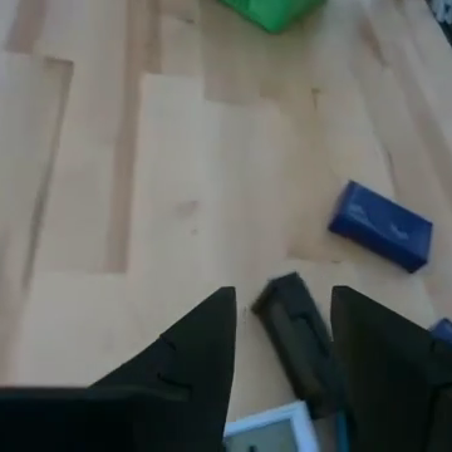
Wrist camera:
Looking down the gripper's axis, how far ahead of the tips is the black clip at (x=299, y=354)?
5.8 cm
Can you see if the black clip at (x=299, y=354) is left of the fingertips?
no
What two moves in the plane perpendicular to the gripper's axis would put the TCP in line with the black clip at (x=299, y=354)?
right: 1.2 cm, down: 6.1 cm
